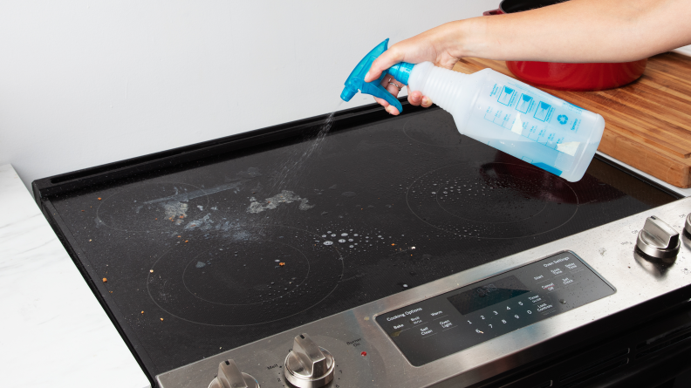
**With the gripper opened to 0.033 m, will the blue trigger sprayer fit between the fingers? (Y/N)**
N

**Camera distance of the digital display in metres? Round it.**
Approx. 0.82 m

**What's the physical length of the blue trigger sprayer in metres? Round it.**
Approx. 0.28 m

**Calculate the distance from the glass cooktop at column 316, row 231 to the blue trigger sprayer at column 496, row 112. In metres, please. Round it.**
Approx. 0.24 m

